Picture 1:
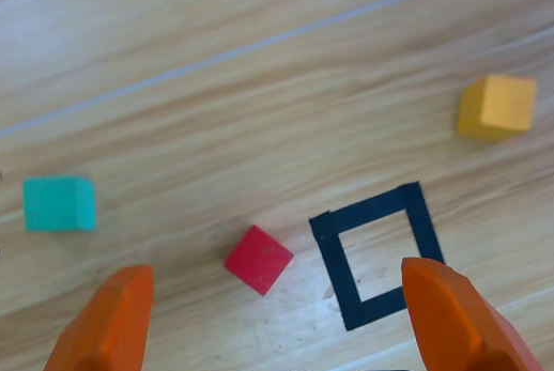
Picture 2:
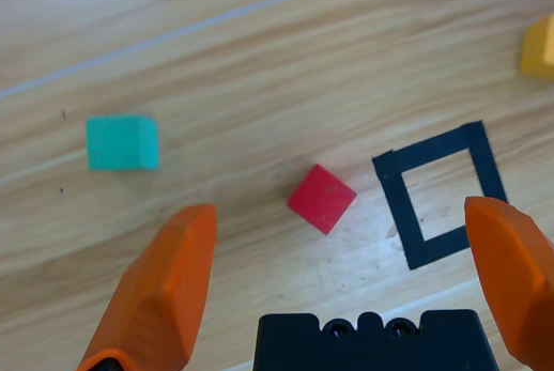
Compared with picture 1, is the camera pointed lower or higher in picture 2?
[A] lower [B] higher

A

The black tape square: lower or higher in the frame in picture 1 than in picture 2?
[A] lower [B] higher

A

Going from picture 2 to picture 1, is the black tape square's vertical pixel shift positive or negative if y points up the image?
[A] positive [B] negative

B

